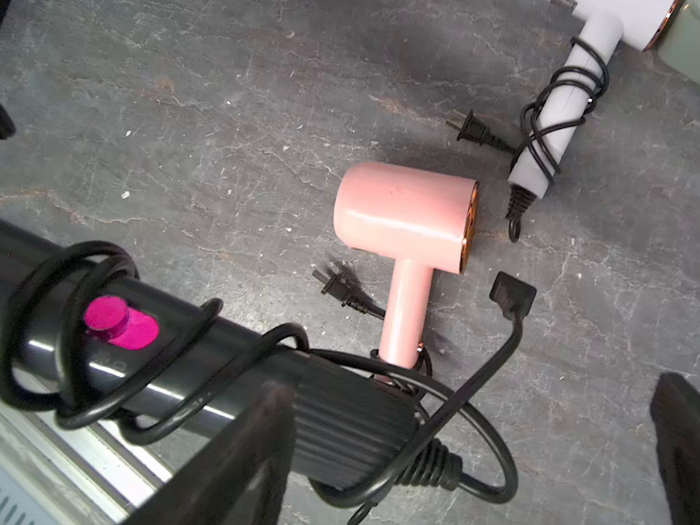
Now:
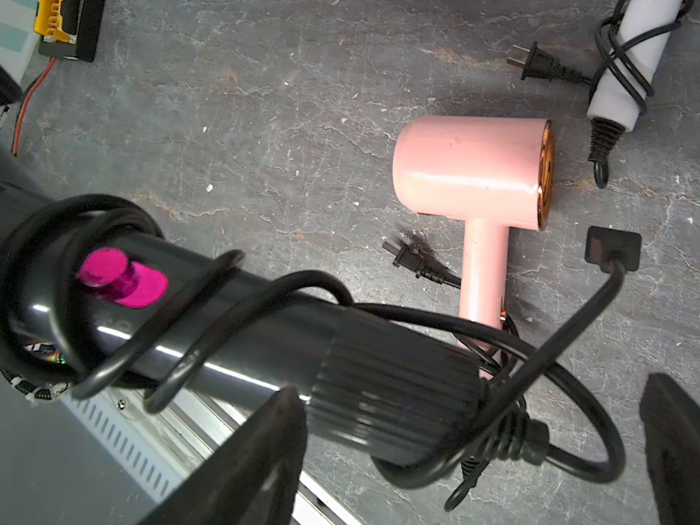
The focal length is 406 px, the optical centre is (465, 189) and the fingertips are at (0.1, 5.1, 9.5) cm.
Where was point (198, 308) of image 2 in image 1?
[186, 353]
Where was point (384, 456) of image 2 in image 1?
[326, 480]
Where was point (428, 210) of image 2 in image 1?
[363, 246]
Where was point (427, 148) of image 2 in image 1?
[369, 191]
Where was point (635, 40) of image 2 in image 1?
[550, 128]
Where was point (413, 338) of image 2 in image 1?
[362, 383]
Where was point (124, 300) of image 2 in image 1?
[117, 341]
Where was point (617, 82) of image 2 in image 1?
[533, 159]
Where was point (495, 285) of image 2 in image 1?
[416, 319]
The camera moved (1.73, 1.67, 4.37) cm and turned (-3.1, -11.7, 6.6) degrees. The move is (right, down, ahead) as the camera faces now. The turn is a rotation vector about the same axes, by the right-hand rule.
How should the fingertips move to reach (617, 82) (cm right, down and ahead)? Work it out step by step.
In image 1: (533, 159)
Lens distortion: small, but non-square pixels can throw off triangulation
Depth ≈ 27.9 cm
Right of the camera ≈ 10.4 cm
Down from the camera ≈ -6.8 cm
Offset = (right, down, depth) − fingertips = (10.4, -6.8, 27.9) − (0.1, 5.1, 9.5) = (10.3, -11.9, 18.4) cm
Would closing now pinch that exact spot? no
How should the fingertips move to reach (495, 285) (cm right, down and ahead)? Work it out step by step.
In image 1: (416, 319)
Lens distortion: small, but non-square pixels can throw off triangulation
Depth ≈ 29.9 cm
Right of the camera ≈ 2.2 cm
Down from the camera ≈ 6.6 cm
Offset = (right, down, depth) − fingertips = (2.2, 6.6, 29.9) − (0.1, 5.1, 9.5) = (2.1, 1.5, 20.4) cm
Would closing now pinch that exact spot? no
